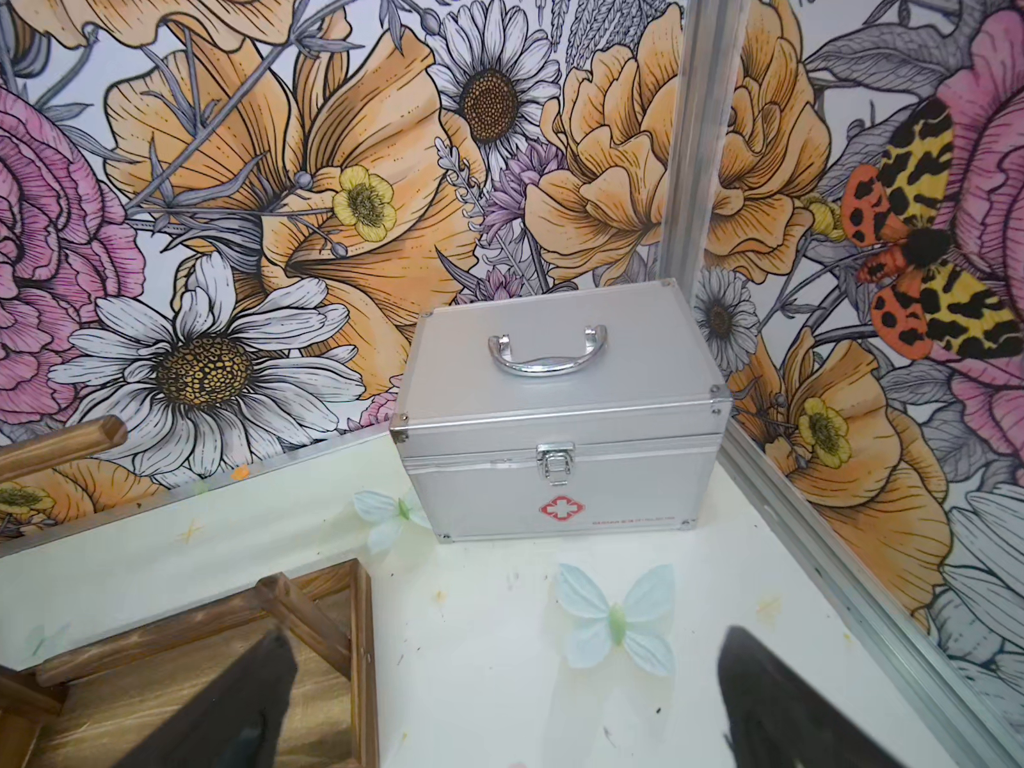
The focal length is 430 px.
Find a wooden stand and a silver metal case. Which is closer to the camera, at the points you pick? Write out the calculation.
Wooden stand: at (77, 708), depth ≈ 37.2 cm
Silver metal case: at (564, 404), depth ≈ 31.6 cm
Compare the depths: 31.6 < 37.2
Answer: silver metal case
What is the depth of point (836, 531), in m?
0.423
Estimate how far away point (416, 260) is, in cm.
46.5
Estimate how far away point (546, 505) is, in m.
0.386
